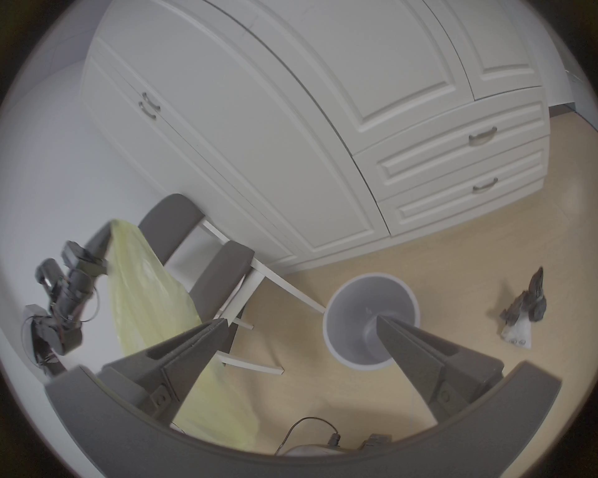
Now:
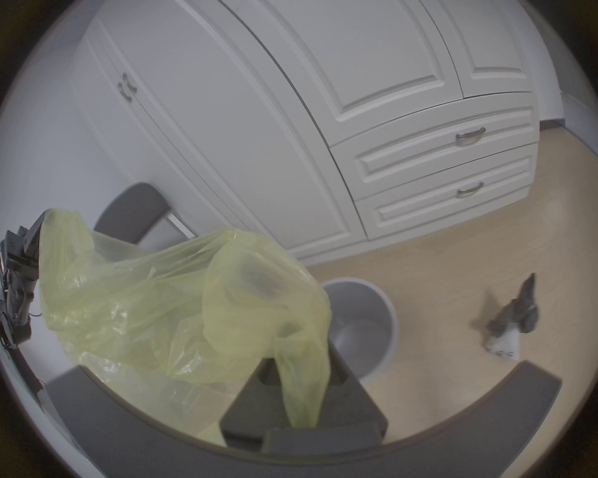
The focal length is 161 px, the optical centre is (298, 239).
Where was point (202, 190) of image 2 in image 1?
[235, 199]
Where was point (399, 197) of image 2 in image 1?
[418, 196]
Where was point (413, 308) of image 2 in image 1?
[433, 299]
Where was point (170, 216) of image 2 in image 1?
[205, 222]
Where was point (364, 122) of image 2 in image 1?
[383, 130]
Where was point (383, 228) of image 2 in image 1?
[405, 225]
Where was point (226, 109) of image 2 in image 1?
[255, 126]
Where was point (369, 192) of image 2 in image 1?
[390, 193]
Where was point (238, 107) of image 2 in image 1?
[265, 124]
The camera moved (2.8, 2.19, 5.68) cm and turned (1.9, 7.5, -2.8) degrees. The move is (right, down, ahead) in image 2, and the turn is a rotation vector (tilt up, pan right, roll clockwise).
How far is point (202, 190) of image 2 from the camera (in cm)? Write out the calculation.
Match in image 1: (235, 199)
Lens distortion: too large to triangulate
Estimated depth ≈ 51.6 cm
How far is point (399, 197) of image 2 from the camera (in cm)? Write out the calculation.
Match in image 1: (418, 196)
Lens distortion: too large to triangulate
Estimated depth ≈ 43.8 cm
